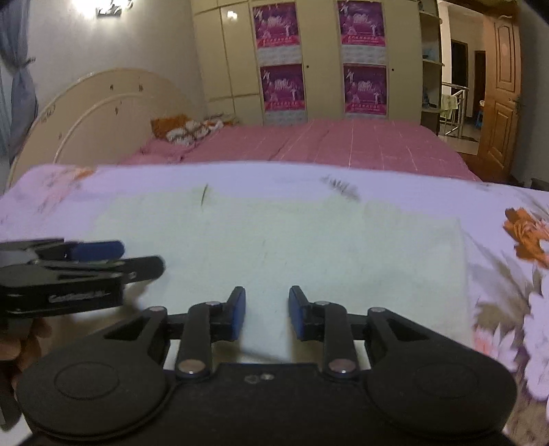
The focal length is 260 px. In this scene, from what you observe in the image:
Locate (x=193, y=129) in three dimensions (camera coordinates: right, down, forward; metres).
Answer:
(-0.577, -0.788, 1.720)

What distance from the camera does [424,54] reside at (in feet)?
5.566

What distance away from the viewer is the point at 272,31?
5.879ft

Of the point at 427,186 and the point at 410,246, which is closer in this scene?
the point at 410,246

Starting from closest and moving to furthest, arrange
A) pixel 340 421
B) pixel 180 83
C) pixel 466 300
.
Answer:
pixel 340 421
pixel 466 300
pixel 180 83

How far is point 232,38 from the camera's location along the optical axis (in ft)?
6.209

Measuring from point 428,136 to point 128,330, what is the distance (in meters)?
1.800

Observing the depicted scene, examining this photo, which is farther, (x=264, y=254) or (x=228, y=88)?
(x=228, y=88)

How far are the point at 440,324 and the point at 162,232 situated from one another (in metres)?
0.254

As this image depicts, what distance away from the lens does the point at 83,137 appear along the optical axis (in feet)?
3.499

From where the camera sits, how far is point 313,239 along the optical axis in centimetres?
20.7

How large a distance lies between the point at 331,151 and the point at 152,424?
124.1 centimetres

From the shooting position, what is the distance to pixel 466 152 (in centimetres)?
263.8

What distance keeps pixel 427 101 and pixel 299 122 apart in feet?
4.834

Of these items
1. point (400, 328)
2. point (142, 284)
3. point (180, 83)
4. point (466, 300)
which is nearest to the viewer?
point (400, 328)

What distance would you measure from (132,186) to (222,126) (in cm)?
205.0

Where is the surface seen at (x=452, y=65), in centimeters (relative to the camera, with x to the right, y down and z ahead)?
(358.3, -333.3, 314.7)

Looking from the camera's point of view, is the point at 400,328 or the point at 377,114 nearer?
the point at 400,328

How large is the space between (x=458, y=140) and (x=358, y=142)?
11.323 feet

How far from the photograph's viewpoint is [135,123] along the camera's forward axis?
4.739 ft

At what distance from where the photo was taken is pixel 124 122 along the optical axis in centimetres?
134.2

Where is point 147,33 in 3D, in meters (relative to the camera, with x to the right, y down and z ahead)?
(-0.970, -1.585, 1.345)

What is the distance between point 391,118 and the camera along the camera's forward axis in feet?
6.679
